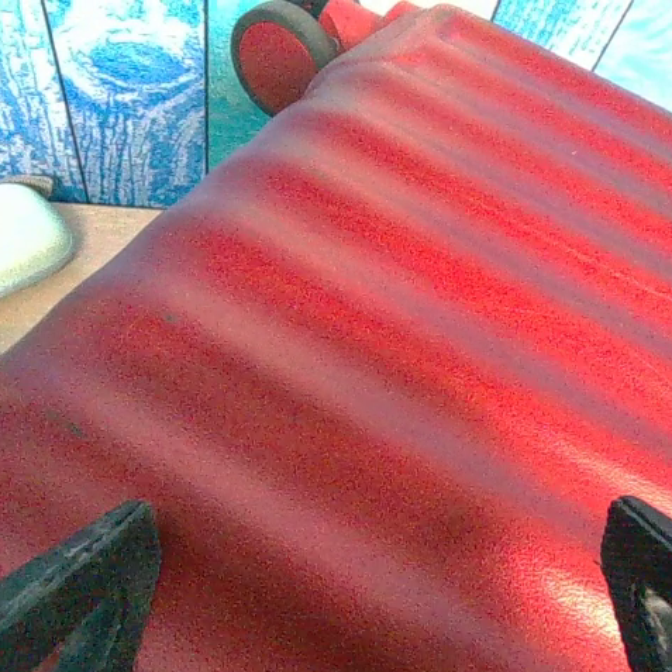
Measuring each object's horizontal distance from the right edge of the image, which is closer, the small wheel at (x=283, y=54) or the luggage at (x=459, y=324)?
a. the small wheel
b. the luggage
b
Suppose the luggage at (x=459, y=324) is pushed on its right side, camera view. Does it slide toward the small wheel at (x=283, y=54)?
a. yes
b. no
a
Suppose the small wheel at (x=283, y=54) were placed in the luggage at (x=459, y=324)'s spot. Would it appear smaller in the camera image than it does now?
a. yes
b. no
b
